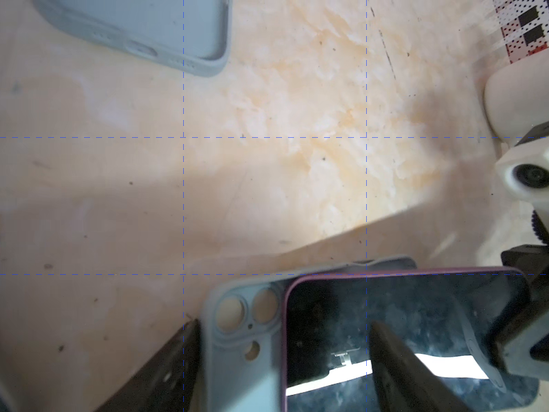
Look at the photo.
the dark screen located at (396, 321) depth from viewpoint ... 116 mm
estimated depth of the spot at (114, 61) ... 100 mm
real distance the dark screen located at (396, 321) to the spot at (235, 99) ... 136 mm
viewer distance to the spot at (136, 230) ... 96 mm
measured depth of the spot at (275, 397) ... 105 mm
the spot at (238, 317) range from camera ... 108 mm
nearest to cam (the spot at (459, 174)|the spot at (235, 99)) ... The spot at (235, 99)
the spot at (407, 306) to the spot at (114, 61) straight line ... 173 mm
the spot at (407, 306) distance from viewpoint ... 118 mm
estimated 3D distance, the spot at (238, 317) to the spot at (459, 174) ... 252 mm
